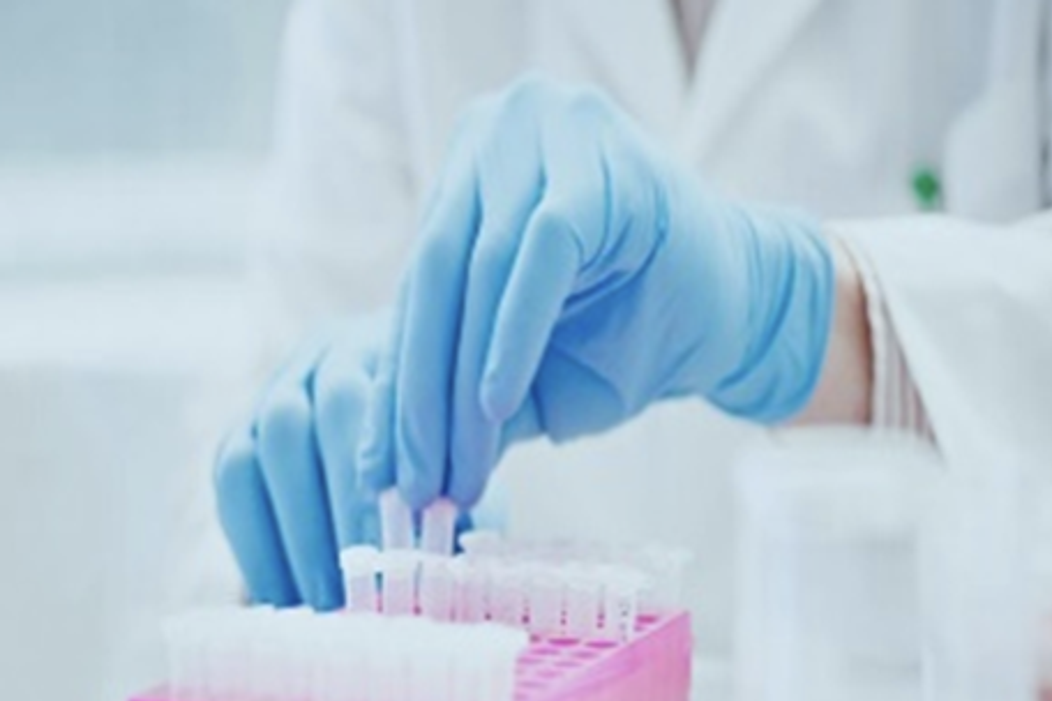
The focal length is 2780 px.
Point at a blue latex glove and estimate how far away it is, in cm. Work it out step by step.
Location: (582, 296)
Opposite edges: (379, 360), (817, 231)
Span in the image = √((817 − 379)² + (360 − 231)²) = 457 px
Actual span ≈ 15.2 cm
Depth = focal length × actual span / span in the image = 2780 × 15.2 / 457 = 92.5 cm
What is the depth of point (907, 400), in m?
1.022
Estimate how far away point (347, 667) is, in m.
0.728
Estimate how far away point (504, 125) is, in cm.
93.6
